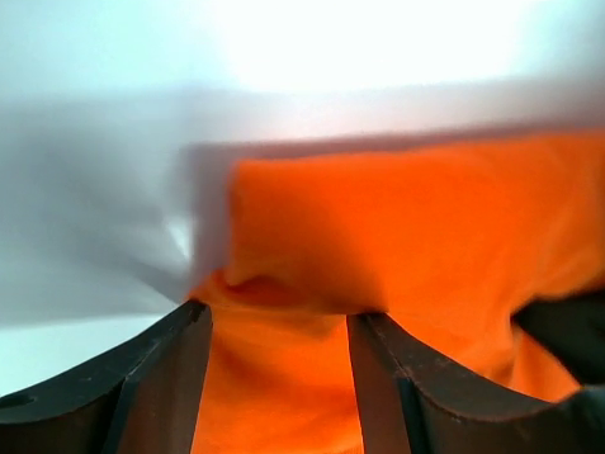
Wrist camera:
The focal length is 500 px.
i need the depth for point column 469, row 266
Its depth is about 0.159 m.
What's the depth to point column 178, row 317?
0.121 m or so.
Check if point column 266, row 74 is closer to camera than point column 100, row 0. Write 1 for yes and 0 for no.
0
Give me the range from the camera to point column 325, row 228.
0.137 m from the camera.
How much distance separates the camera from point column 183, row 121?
Estimated at 0.105 m.
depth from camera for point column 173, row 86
0.098 m or so.
